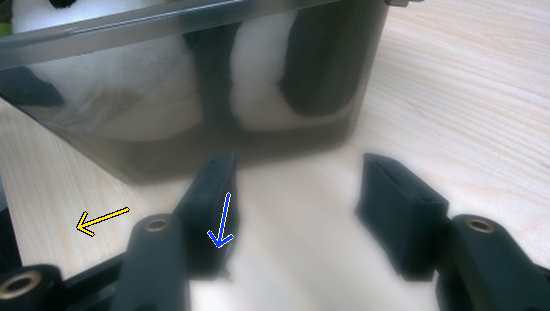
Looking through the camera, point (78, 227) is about 8.1 in away.
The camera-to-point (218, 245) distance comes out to 2.8 in.
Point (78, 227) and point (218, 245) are 7.4 in apart.
